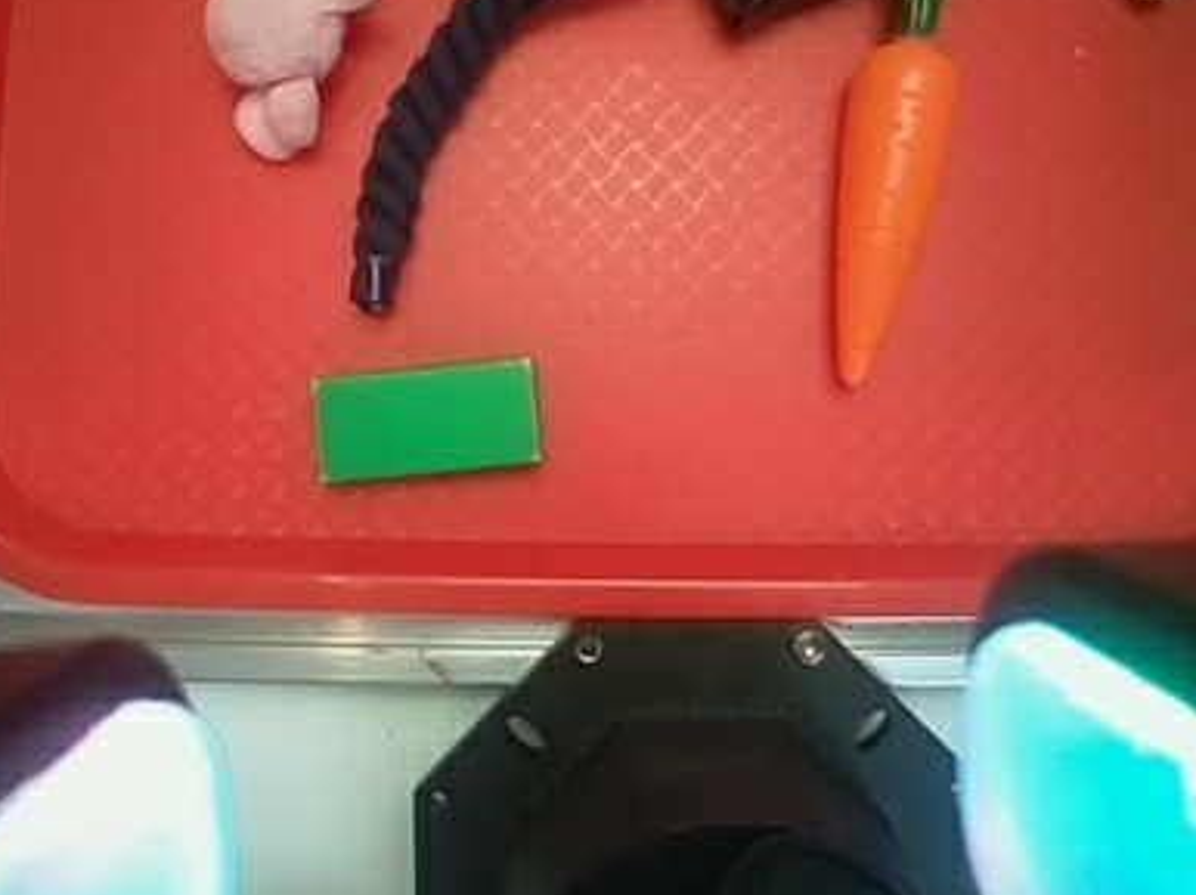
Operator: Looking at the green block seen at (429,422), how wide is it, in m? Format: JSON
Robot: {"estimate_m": 0.029}
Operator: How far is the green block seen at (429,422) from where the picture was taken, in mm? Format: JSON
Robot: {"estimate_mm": 273}
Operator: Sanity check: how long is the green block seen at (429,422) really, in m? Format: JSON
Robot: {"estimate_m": 0.059}
